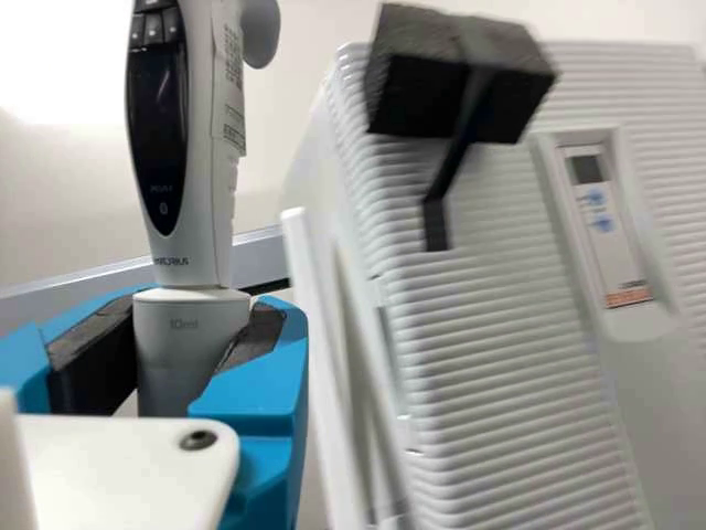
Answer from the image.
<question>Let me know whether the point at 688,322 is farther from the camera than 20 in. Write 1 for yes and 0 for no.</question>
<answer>0</answer>
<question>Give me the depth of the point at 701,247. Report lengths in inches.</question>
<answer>I'd estimate 14.0 in.</answer>
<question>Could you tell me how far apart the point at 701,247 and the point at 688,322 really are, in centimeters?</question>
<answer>It's about 6.2 cm.</answer>
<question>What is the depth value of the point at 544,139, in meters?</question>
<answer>Looks like 0.342 m.</answer>
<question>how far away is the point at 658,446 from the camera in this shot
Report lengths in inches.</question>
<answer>Close to 12.1 in.</answer>
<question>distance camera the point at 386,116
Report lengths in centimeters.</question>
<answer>Looks like 27.6 cm.</answer>
